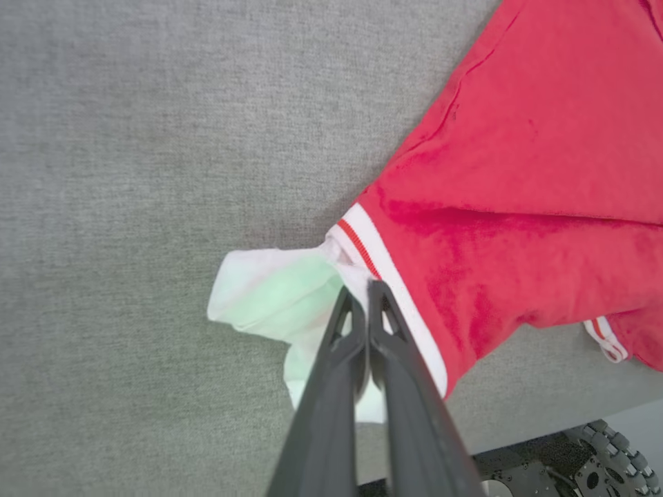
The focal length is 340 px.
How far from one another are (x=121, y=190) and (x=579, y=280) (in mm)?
218

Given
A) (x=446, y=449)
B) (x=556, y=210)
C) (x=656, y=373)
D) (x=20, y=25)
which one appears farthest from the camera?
(x=656, y=373)

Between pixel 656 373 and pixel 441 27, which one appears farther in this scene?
pixel 656 373

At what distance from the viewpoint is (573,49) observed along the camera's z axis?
0.170 meters

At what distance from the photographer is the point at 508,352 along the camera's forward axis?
0.185 m

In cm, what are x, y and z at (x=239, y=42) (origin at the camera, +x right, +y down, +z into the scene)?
(-3.9, -8.7, 14.3)

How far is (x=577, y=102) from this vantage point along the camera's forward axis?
170mm

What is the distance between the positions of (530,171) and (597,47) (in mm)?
95

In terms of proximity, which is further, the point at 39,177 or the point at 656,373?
the point at 656,373

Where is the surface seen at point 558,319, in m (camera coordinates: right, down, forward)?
(0.120, 0.038, 0.167)

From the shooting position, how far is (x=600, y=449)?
0.461 m

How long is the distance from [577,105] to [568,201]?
0.057m

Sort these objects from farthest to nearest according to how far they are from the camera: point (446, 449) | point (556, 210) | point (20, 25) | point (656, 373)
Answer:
point (656, 373), point (556, 210), point (20, 25), point (446, 449)

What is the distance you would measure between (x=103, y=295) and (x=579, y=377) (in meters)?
0.269

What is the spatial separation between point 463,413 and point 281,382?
109 mm

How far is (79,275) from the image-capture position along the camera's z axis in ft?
0.459

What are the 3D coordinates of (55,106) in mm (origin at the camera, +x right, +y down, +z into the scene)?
(-105, -54, 135)

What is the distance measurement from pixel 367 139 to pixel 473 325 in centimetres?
9.9

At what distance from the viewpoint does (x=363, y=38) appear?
5.89 inches

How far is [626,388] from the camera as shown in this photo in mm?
217

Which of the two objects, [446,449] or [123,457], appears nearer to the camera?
[446,449]

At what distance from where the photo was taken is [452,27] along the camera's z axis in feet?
0.512

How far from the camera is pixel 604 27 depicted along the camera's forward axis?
0.175m
